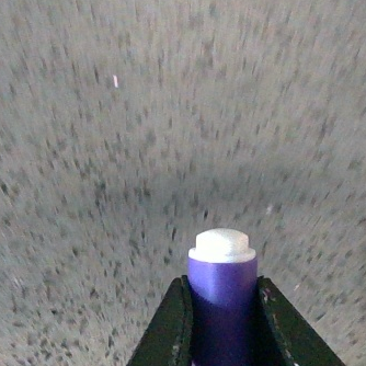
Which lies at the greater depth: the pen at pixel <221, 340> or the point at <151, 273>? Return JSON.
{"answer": "point at <151, 273>"}
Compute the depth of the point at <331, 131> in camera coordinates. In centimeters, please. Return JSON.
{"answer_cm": 13.4}
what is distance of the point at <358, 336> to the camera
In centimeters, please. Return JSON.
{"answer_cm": 12.9}
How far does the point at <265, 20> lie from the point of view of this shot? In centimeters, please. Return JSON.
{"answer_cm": 13.6}
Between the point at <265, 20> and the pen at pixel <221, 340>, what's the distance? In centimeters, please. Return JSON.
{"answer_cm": 9.7}
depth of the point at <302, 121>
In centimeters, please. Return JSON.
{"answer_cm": 13.4}
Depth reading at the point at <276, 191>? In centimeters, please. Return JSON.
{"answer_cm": 13.1}
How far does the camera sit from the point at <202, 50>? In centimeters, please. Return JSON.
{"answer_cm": 13.4}
